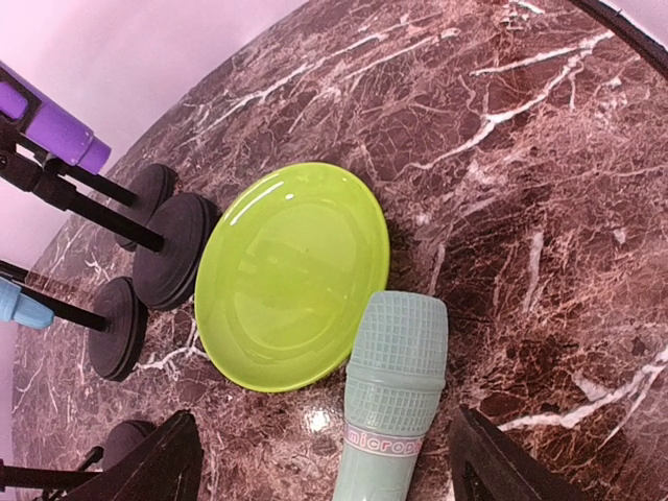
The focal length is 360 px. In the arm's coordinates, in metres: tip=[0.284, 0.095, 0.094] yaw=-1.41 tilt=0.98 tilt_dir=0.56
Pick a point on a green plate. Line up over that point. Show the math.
Green plate: at (295, 260)
Spot straight below the gripper: (386, 422)
Gap right in the image ≈ -0.069 m
Gap up in the image ≈ 0.098 m
Image right, in the arm's axes = (cos(yaw), sin(yaw)) = (cos(-1.41), sin(-1.41)) = (0.160, -0.987)
Image up, in the arm's axes = (-sin(yaw), cos(yaw)) = (0.987, 0.160)
Move = gap right × image right + gap up × image up = -0.069 × (0.160, -0.987) + 0.098 × (0.987, 0.160) = (0.086, 0.084) m
New position = tip + move = (0.284, 0.095) + (0.086, 0.084) = (0.370, 0.179) m
Distance to move = √(0.086² + 0.084²) = 0.120 m
Already lined up (within 0.02 m)? 0.120 ≥ 0.02, so no
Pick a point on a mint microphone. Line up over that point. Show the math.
Mint microphone: at (395, 383)
Spot straight below the gripper: (386, 422)
Gap right in the image ≈ 0.005 m
Gap up in the image ≈ 0.016 m
Image right, in the arm's axes = (cos(yaw), sin(yaw)) = (cos(-1.41), sin(-1.41)) = (0.160, -0.987)
Image up, in the arm's axes = (-sin(yaw), cos(yaw)) = (0.987, 0.160)
Move = gap right × image right + gap up × image up = 0.005 × (0.160, -0.987) + 0.016 × (0.987, 0.160) = (0.017, -0.002) m
New position = tip + move = (0.284, 0.095) + (0.017, -0.002) = (0.301, 0.093) m
Distance to move = √(0.017² + (-0.002)²) = 0.017 m
Already lined up (within 0.02 m)? 0.017 < 0.02, so yes
